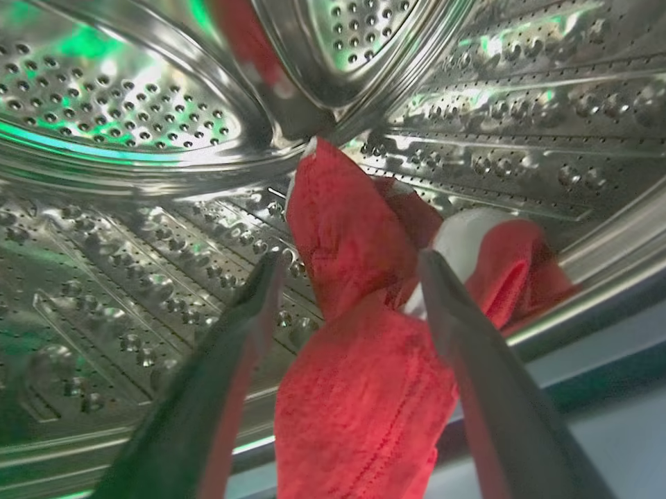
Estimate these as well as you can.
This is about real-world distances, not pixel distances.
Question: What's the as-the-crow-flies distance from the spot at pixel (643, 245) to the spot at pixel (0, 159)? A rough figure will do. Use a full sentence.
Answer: In the real scene, the spot at pixel (643, 245) and the spot at pixel (0, 159) are separated by 43 centimetres, point to point.

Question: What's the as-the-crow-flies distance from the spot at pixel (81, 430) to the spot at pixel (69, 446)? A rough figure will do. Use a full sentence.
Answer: In the real scene, the spot at pixel (81, 430) and the spot at pixel (69, 446) are separated by 1 centimetre, point to point.

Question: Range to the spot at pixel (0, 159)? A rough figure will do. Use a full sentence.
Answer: The spot at pixel (0, 159) is at a depth of 29 centimetres.

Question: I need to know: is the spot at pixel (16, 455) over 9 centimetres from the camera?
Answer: yes

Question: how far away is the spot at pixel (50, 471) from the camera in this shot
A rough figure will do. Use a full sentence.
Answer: From the viewpoint of this photo, the spot at pixel (50, 471) is 15 centimetres away.

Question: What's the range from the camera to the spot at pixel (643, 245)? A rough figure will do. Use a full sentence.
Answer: The spot at pixel (643, 245) sits 12 centimetres from the camera.

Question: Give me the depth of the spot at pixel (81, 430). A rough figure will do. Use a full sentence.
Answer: The distance between the lens and the spot at pixel (81, 430) is 17 centimetres.

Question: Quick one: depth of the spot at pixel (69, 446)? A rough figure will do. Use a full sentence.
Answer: Along the camera's viewing axis, the spot at pixel (69, 446) is 16 centimetres out.

